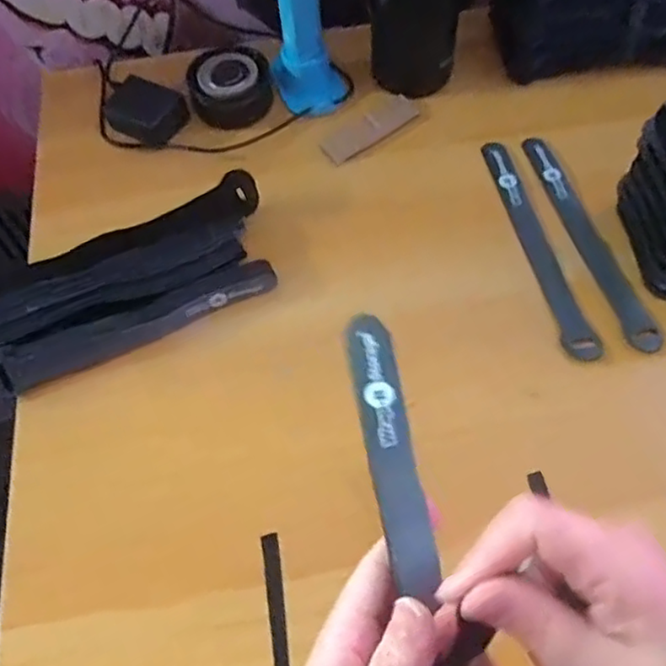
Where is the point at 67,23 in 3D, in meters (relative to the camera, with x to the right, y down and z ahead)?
(-0.257, -0.301, 0.637)

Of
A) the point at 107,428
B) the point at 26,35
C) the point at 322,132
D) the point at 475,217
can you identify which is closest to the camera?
the point at 107,428

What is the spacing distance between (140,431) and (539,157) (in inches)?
14.67

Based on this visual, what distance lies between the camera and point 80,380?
0.44m

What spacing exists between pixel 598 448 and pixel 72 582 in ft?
1.10

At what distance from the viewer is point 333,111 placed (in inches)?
22.41

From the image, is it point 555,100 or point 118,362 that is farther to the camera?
point 555,100

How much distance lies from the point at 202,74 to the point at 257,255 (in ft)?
0.65

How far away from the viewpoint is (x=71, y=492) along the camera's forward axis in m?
0.41

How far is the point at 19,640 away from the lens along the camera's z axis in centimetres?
37.0

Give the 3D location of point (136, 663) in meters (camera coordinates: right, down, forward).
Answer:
(-0.113, 0.191, 0.379)

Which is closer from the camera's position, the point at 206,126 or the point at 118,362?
the point at 118,362

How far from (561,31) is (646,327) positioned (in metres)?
0.29

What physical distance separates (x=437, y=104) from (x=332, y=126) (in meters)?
0.10

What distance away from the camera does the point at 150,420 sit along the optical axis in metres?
0.44

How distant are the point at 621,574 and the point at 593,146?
0.41 metres

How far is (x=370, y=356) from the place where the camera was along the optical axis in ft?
1.02

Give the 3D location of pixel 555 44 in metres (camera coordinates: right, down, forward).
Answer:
(0.196, -0.254, 0.577)

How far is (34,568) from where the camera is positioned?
1.280ft

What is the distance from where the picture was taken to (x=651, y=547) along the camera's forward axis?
0.22m

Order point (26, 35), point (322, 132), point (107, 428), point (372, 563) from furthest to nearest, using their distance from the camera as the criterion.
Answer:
1. point (26, 35)
2. point (322, 132)
3. point (107, 428)
4. point (372, 563)

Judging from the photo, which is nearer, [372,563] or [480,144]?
[372,563]

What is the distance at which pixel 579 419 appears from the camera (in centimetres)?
42.7
